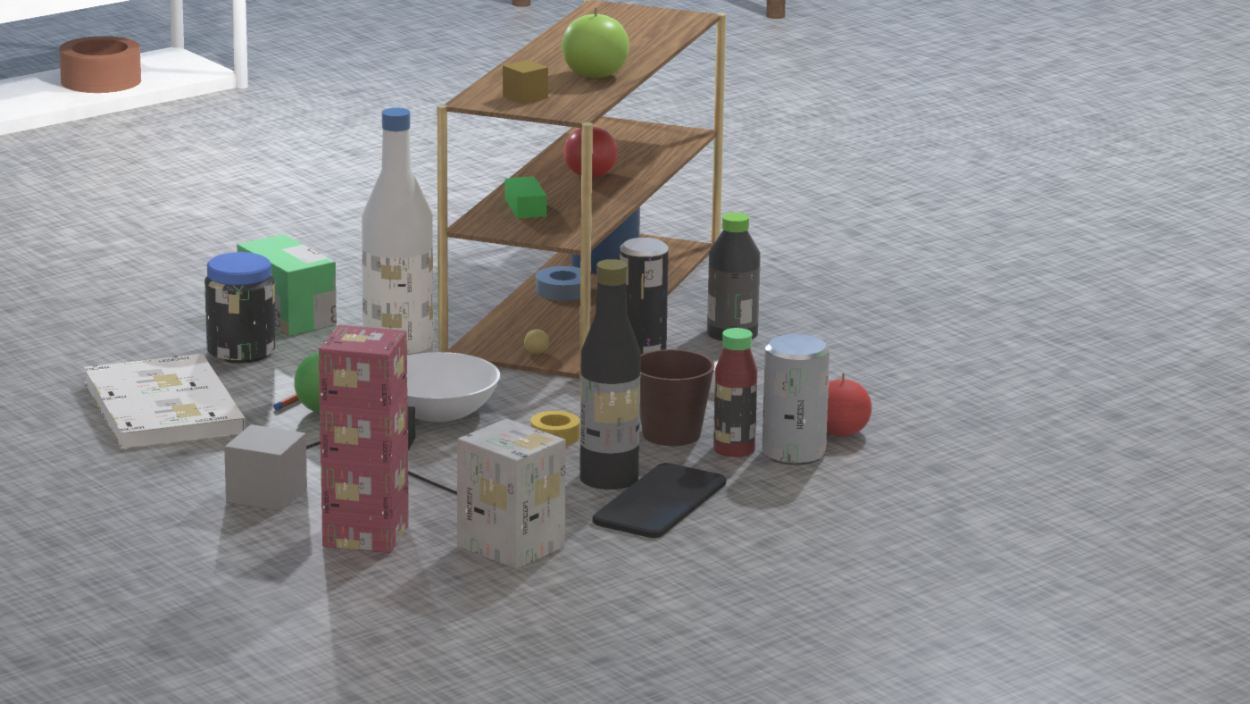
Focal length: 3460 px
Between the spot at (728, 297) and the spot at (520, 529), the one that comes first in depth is the spot at (520, 529).
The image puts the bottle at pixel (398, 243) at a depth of 3.67 m.
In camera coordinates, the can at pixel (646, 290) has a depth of 3.77 m.
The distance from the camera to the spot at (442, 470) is 3.53 m.
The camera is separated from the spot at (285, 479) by 3.43 m.
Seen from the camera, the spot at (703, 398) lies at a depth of 3.59 m.
